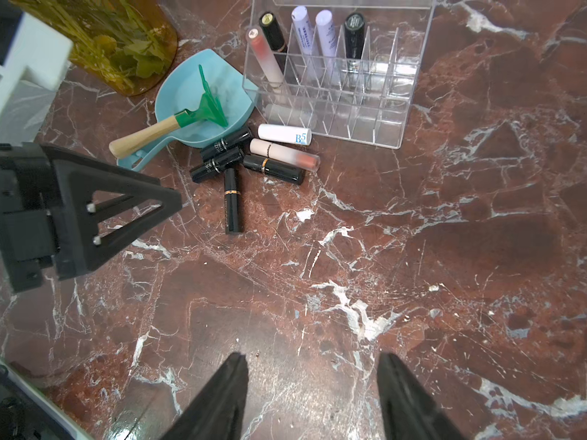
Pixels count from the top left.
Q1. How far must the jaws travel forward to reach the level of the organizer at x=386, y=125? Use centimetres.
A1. Approximately 24.9 cm

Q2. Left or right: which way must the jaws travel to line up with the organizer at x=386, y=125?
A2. Right

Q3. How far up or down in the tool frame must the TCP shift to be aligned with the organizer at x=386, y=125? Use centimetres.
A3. 5.1 cm up

